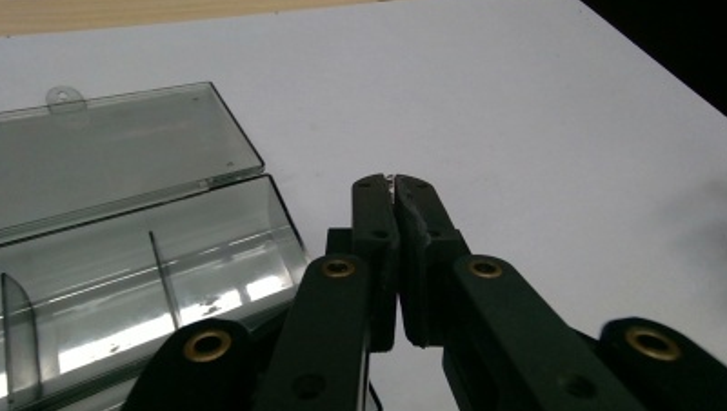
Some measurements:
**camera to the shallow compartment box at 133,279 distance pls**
That's 0.20 meters.

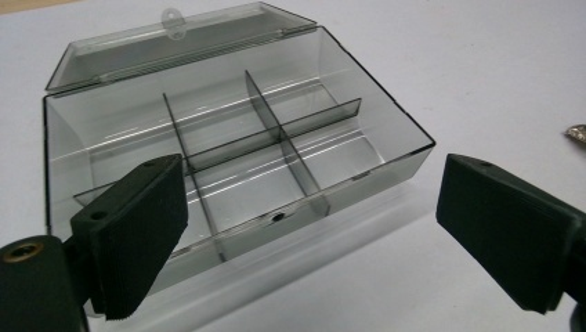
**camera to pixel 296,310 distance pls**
That's 0.15 meters.

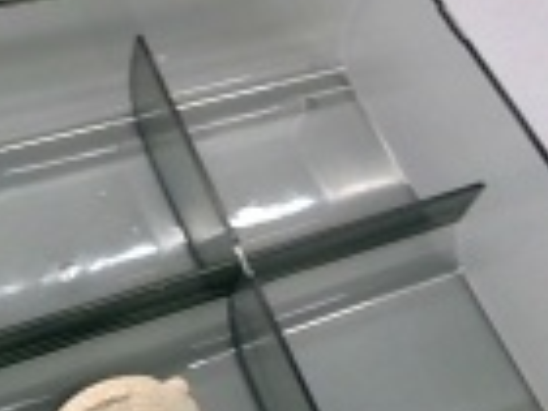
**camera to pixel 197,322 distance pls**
That's 0.18 meters.

